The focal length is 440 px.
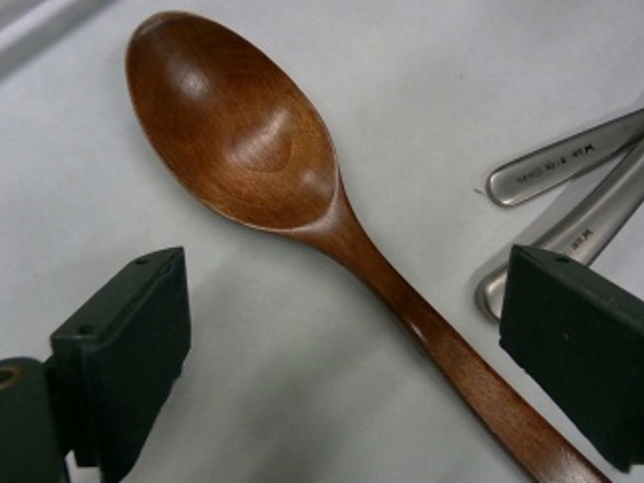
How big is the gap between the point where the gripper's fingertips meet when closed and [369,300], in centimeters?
1.6

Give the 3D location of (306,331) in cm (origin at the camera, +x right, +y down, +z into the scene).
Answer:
(-0.4, 2.5, 12.0)

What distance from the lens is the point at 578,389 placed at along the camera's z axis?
7.7 centimetres

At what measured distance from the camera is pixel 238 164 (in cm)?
11.9

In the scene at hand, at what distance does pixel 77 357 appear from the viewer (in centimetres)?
6.0

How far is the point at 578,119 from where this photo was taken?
148 mm

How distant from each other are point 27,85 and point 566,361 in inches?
5.76

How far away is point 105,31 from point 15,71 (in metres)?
0.027

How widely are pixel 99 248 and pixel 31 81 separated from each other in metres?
0.051

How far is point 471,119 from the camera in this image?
0.461ft

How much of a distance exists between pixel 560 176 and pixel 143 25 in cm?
12.9

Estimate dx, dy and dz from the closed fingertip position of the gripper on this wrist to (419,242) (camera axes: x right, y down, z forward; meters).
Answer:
(0.022, -0.007, 0.017)

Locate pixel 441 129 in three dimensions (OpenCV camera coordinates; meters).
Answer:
(0.038, -0.035, 0.138)

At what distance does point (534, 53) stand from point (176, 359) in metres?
0.148

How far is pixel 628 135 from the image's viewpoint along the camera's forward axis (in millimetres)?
145

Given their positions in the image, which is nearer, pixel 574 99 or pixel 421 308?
pixel 421 308

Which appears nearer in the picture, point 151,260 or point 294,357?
point 151,260

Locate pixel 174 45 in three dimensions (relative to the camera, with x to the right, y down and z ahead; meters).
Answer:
(-0.037, -0.049, 0.109)

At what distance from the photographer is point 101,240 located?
11.5cm

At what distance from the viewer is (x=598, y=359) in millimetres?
72

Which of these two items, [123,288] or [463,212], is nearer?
[123,288]

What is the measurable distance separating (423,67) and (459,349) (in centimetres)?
8.8

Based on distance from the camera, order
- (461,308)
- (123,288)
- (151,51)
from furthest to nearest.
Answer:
(461,308) > (151,51) > (123,288)

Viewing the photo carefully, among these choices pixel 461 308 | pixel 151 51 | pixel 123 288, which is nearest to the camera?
pixel 123 288

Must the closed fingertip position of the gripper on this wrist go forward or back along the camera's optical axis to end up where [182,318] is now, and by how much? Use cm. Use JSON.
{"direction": "back", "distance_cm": 2.5}

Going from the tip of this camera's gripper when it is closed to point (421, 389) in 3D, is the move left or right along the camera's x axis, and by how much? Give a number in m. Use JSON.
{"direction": "right", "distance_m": 0.021}

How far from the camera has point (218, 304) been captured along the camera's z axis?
11.7 cm
